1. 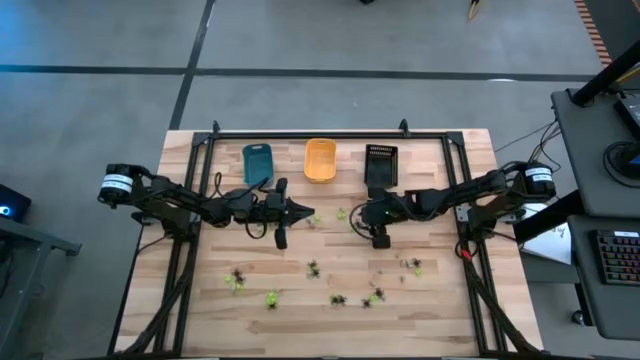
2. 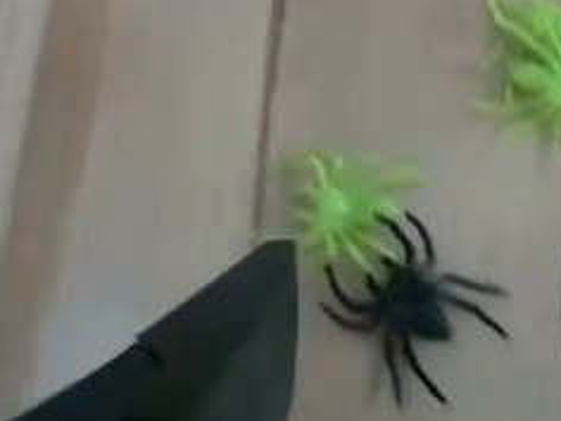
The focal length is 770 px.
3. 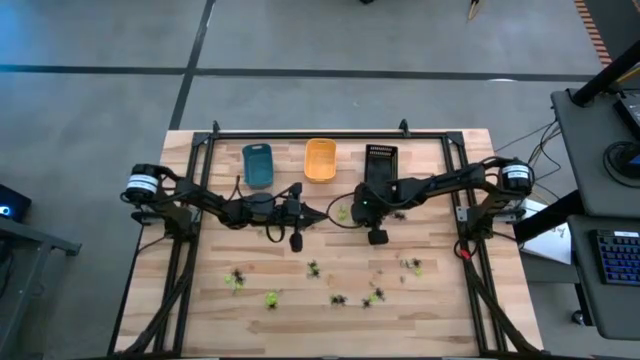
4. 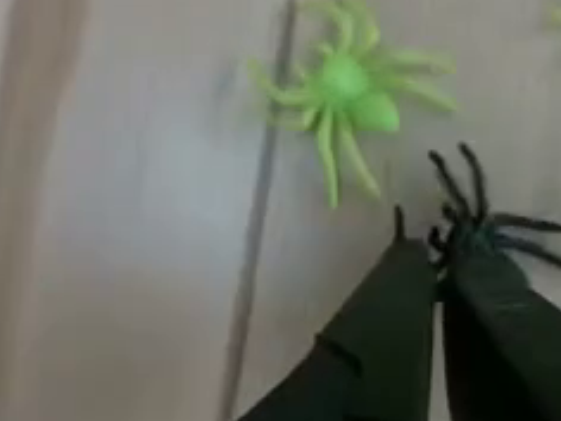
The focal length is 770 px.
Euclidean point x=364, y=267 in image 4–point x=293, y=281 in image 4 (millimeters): 11
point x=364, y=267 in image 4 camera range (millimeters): 121
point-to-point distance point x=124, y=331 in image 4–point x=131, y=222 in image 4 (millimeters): 17
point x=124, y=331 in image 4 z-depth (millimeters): 125
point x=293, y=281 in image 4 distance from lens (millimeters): 122
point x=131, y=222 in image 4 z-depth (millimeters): 125
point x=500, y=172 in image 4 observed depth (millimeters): 119
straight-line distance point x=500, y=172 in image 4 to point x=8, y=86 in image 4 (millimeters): 79
